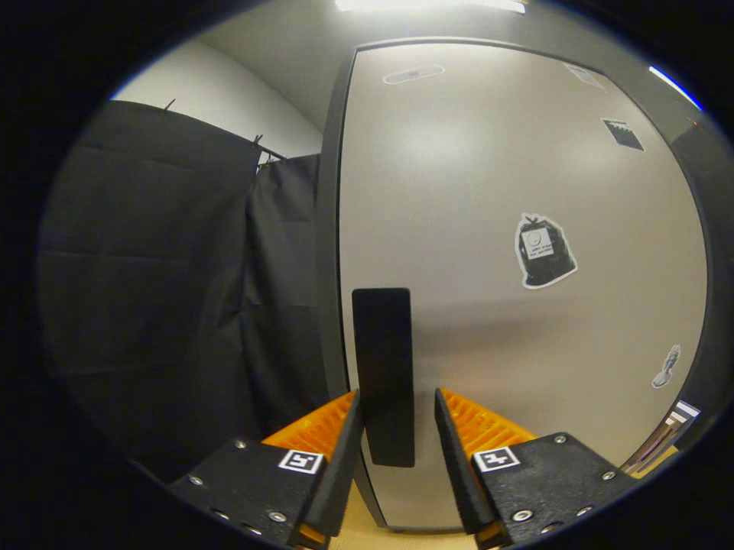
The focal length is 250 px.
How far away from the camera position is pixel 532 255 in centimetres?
13.1

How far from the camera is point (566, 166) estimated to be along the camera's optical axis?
0.400 ft

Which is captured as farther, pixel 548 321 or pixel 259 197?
pixel 259 197

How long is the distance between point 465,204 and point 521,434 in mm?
148

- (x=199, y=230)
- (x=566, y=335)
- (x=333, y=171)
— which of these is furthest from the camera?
(x=199, y=230)

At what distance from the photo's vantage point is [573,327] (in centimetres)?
11.8

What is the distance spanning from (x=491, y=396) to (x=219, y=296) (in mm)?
950

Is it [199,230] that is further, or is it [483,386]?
[199,230]

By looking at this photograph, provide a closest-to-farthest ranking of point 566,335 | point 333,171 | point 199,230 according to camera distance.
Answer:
point 566,335, point 333,171, point 199,230

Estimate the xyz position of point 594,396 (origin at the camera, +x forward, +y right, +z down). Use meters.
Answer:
(0.105, 0.166, 0.105)

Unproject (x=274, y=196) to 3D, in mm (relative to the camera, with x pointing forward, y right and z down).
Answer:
(992, -409, -388)

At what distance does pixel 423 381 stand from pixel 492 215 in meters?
0.129

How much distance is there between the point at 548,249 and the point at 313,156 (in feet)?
3.793

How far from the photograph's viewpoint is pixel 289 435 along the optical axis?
83mm

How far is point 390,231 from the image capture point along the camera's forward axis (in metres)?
0.156

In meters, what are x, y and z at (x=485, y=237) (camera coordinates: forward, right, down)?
(0.140, 0.071, -0.027)

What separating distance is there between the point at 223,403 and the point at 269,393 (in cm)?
20.4

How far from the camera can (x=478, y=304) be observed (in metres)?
0.138

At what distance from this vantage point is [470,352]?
0.446ft

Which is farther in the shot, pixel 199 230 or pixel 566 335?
pixel 199 230

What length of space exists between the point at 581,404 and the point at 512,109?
276 mm

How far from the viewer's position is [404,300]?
12.2 cm

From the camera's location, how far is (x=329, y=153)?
0.543ft
